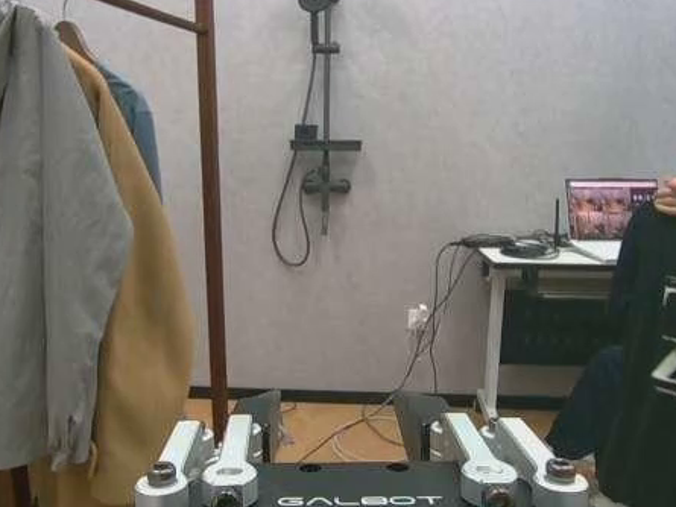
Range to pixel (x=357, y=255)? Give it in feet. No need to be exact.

approximately 8 feet

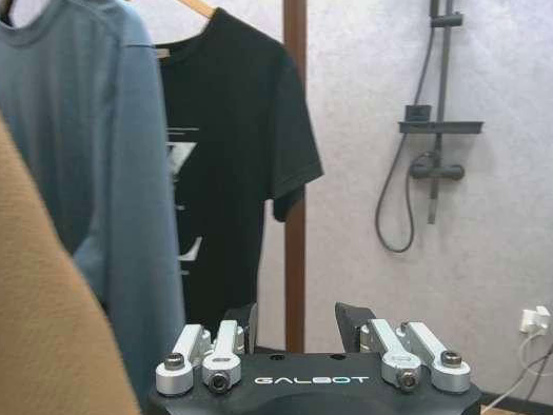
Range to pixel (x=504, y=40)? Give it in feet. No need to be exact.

approximately 5 feet

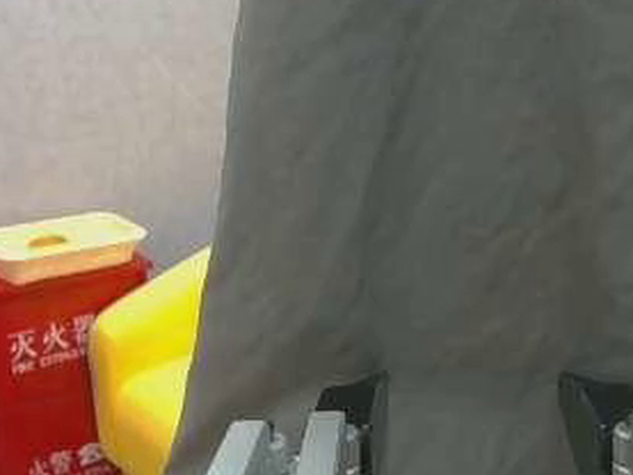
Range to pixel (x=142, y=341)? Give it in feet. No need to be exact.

approximately 6 feet

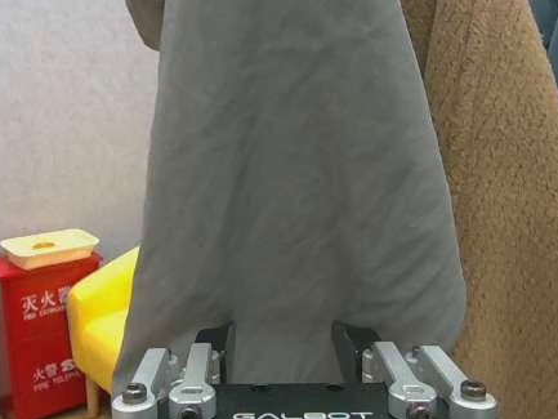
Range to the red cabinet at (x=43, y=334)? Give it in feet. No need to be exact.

approximately 5 feet

